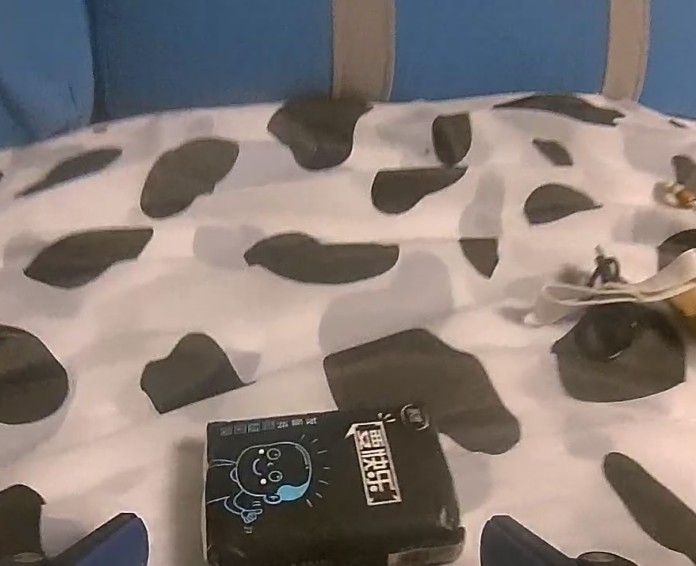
Tell me the distance from the viewpoint to the point at (411, 103). Answer in centimetres. Answer in JSON. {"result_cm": 42.0}
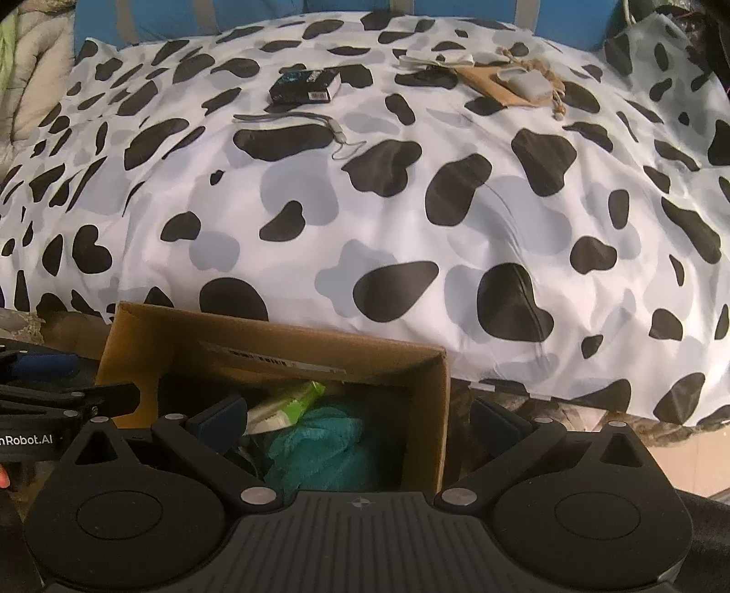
Tell me the distance from the viewpoint to the point at (592, 193). Answer in centimetres. Answer in JSON. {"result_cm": 25.0}
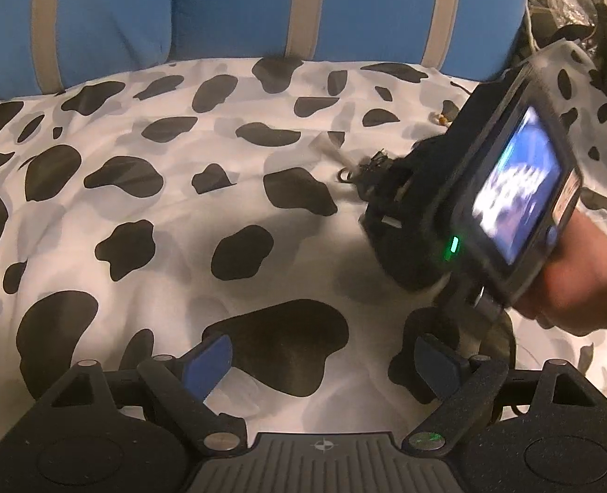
Tell me the distance from the viewpoint to the point at (434, 52). Answer in centimetres. Answer in JSON. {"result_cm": 47.8}
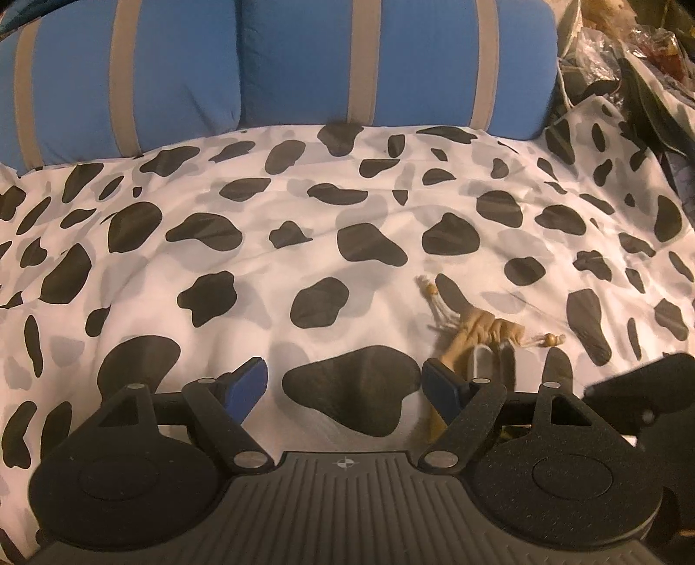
Tell me the distance from the viewpoint to the point at (421, 347). Answer in centimetres. Answer in JSON. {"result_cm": 26.3}
